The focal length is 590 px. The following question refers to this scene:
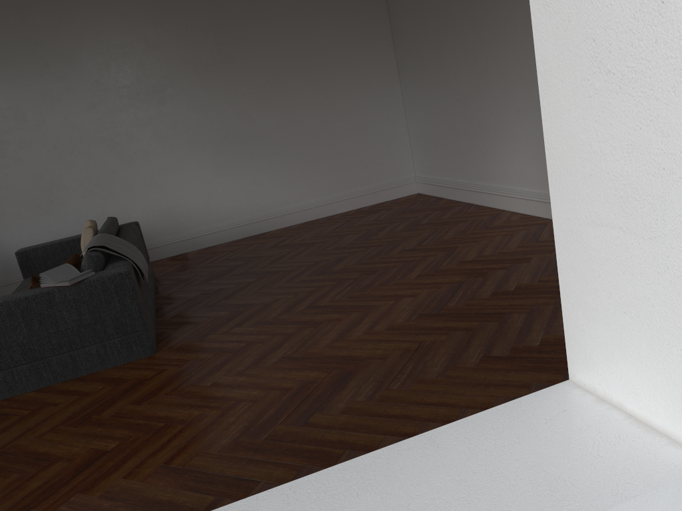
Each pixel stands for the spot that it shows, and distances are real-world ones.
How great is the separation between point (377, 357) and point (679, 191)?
2751 millimetres

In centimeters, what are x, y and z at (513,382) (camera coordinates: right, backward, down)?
(83, -283, 55)

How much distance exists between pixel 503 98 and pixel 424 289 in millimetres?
2524

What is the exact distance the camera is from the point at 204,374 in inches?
144

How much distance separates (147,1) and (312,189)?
2972 millimetres

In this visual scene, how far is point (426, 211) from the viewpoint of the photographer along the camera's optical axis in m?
7.04

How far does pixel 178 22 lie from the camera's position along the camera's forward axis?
23.0ft

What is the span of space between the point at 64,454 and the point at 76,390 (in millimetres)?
879

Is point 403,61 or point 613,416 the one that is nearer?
point 613,416

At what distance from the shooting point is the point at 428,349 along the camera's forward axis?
337 centimetres

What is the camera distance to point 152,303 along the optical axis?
16.8ft

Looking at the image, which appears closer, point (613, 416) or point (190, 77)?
point (613, 416)

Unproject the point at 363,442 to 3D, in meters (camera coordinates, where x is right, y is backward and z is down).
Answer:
(0.10, -2.60, 0.77)

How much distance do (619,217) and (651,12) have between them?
27 centimetres

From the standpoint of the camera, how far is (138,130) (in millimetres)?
7129

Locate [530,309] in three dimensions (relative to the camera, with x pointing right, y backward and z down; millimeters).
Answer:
(1163, -3625, 254)

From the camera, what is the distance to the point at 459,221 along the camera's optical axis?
6193 millimetres

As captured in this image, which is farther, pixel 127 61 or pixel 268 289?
pixel 127 61

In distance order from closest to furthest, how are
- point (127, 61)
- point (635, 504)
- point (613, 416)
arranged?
point (613, 416)
point (635, 504)
point (127, 61)

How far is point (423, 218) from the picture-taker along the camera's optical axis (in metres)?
6.70

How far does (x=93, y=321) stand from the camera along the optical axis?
13.2 feet

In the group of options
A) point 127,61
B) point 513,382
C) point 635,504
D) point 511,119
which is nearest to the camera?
point 635,504

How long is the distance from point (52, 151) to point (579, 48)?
7.19 m
